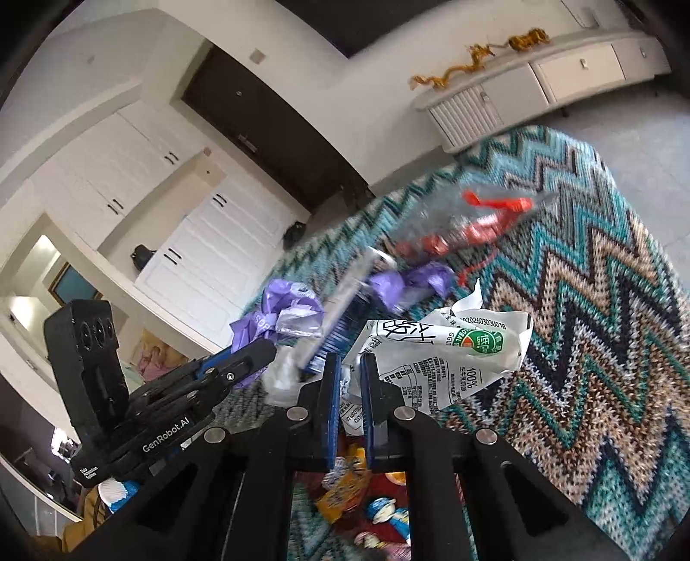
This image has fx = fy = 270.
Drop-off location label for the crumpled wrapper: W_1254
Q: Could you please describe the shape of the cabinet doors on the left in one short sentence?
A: The cabinet doors are rectangular.
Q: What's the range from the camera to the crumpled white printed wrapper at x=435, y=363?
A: 12.5 centimeters
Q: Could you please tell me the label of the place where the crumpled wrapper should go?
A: W_1254
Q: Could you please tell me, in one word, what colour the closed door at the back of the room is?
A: Brown
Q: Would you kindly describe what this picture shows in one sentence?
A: A black gripper is held over a zigzag-patterned cloth scattered with crumpled wrappers and plastic bags, in a room with pale cabinets and a dark door.
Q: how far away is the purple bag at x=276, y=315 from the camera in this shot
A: 18.2 centimeters
